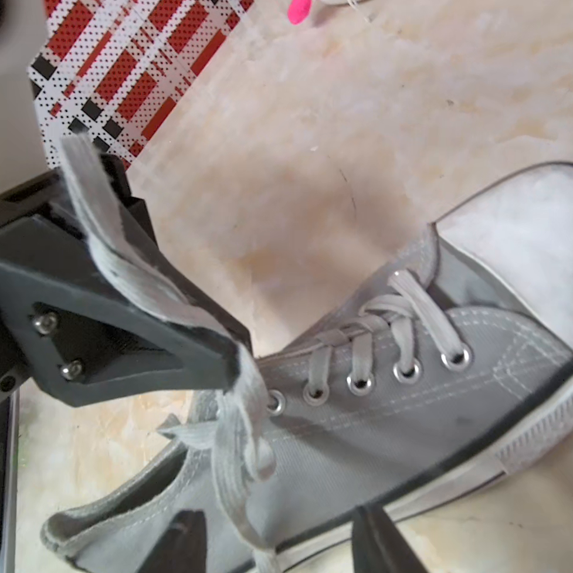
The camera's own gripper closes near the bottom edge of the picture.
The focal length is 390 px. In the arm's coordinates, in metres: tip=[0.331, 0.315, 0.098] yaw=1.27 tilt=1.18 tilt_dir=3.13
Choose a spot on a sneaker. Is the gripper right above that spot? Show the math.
Sneaker: pixel (376, 443)
Spot straight below the gripper: (400, 571)
Gap right in the image ≈ 0.012 m (as if seen from straight overhead; perspective puts the point's pixel left of the landing spot)
Gap up in the image ≈ 0.032 m
Image right, in the arm's axes = (cos(yaw), sin(yaw)) = (cos(1.27), sin(1.27)) = (0.296, 0.955)
Image up, in the arm's axes = (-sin(yaw), cos(yaw)) = (-0.955, 0.296)
Move = gap right × image right + gap up × image up = 0.012 × (0.296, 0.955) + 0.032 × (-0.955, 0.296) = (-0.027, 0.021) m
Target = tip + move = (0.331, 0.315) + (-0.027, 0.021) = (0.304, 0.336) m
Distance to move = √((-0.027)² + 0.021²) = 0.034 m
Lined up (within 0.02 m)? 0.034 ≥ 0.02, so no
